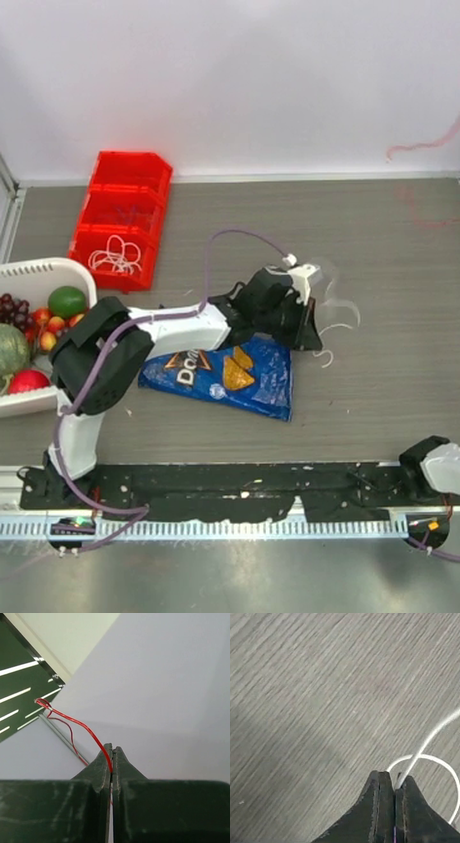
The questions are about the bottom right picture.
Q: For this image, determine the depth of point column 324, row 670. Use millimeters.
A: 194 mm.
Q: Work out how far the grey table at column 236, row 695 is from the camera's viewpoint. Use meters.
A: 0.176 m.
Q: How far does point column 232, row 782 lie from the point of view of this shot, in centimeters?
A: 17.7 cm.
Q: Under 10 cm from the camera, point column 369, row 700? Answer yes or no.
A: No.
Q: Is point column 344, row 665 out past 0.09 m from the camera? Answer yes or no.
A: Yes.
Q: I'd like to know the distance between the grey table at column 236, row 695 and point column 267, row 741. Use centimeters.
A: 2.5 cm.
